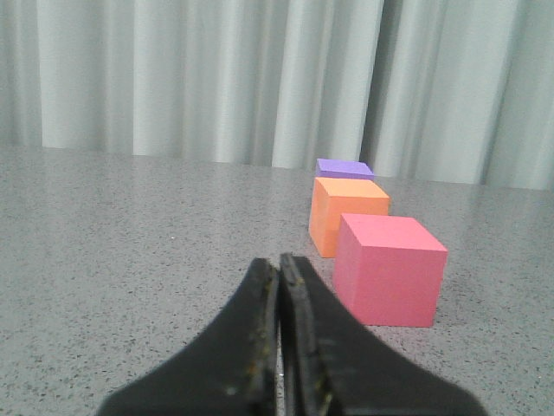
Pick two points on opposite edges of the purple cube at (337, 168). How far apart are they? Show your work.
Real size ≈ 6.4 cm
Endpoints: (316, 167), (372, 171)
Size in the image = √((372 − 316)² + (171 − 167)²) = 56 px
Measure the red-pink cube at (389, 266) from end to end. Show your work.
Real size ≈ 8.3 cm
Endpoints: (382, 324), (396, 216)
Size in the image = √((396 − 382)² + (324 − 216)²) = 109 px
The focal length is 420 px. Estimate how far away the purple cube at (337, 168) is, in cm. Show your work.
Depth = focal length × real size / size in the image = 420 × 6.4 / 56 = 48.0 cm
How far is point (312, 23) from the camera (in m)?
0.657
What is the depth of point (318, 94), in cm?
70.1
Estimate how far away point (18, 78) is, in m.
0.683
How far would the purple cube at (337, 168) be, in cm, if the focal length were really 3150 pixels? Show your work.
Depth = focal length × real size / size in the image = 3150 × 6.4 / 56 = 360.0 cm
